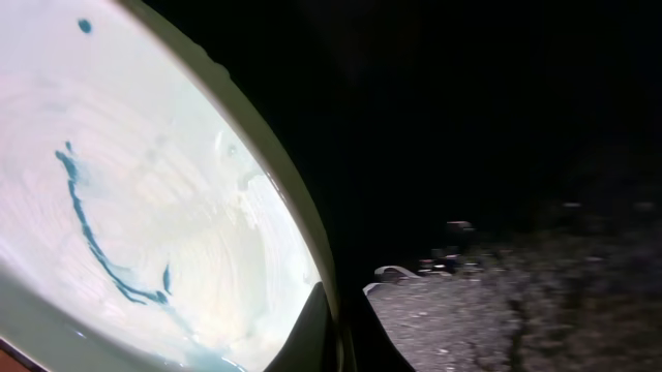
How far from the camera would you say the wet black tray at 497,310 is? The depth is 9.3 centimetres.
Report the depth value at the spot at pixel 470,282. Its depth is about 9.2 centimetres.
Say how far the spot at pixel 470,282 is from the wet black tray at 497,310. approx 1.2 centimetres
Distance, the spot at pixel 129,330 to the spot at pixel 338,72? Best guess: 16.5 centimetres.
